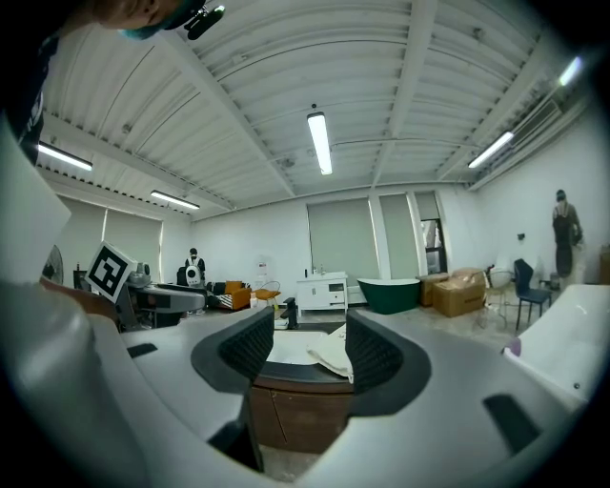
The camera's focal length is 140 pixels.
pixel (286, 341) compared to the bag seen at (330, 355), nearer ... bag seen at (330, 355)
